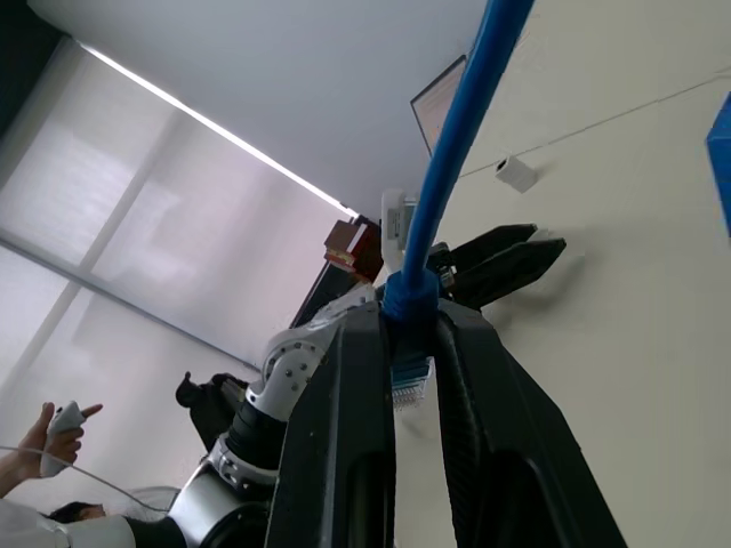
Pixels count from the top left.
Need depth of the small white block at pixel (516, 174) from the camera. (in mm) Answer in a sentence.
Along the camera's viewing axis, the small white block at pixel (516, 174) is 422 mm out.
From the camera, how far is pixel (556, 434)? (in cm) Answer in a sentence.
The camera is separated from pixel (556, 434) by 6.3 cm.
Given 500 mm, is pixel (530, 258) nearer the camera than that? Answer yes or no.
yes
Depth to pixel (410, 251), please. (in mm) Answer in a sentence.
Seen from the camera, pixel (410, 251) lies at a depth of 84 mm.
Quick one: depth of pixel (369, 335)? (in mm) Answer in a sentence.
The camera is separated from pixel (369, 335) by 77 mm.
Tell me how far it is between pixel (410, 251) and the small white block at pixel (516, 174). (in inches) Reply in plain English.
Straight-line distance, pixel (410, 251) to the small white block at pixel (516, 174): 14.8 in.
